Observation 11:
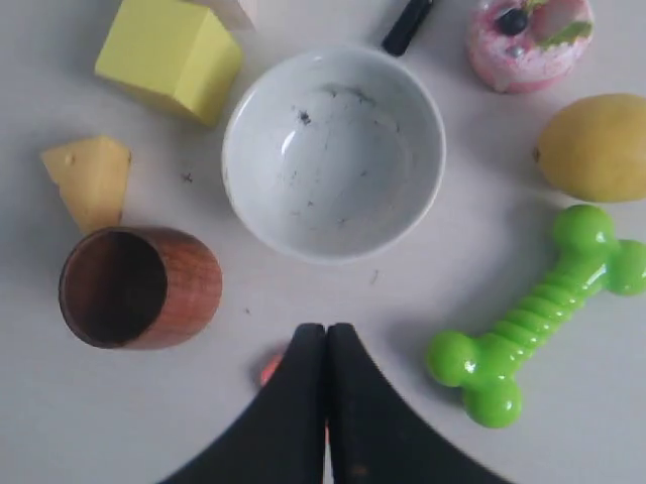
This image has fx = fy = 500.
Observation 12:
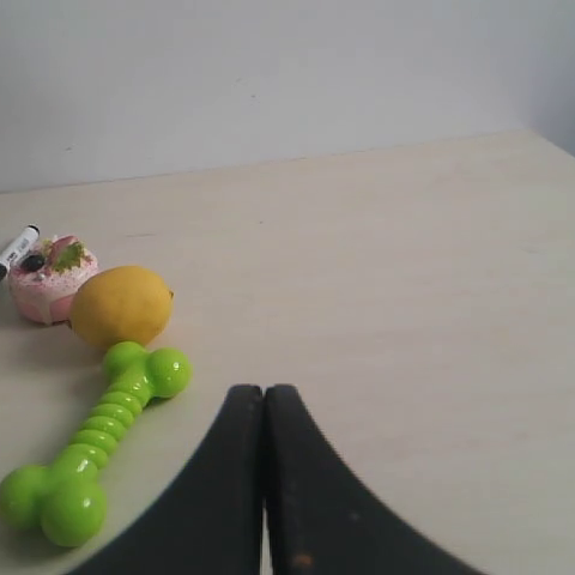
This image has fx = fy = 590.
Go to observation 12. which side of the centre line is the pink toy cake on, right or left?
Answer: left
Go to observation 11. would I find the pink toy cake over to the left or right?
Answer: right
